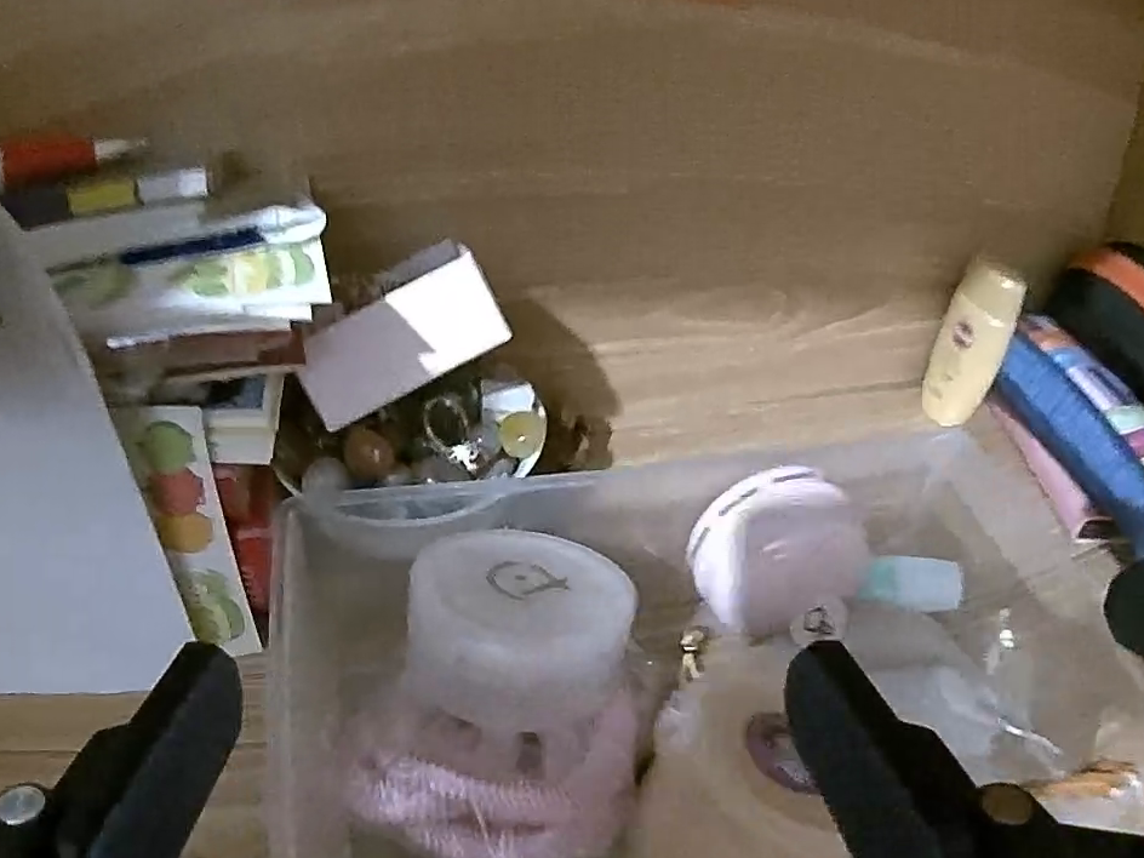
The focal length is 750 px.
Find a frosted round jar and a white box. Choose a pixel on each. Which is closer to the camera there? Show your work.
Frosted round jar: pixel (522, 610), depth ≈ 19.6 cm
White box: pixel (407, 337), depth ≈ 24.5 cm
Depths: 19.6 < 24.5
Answer: frosted round jar
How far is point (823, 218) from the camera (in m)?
0.34
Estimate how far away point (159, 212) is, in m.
0.21
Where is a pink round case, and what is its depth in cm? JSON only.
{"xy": [777, 549], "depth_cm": 22.8}
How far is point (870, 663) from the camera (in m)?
0.20
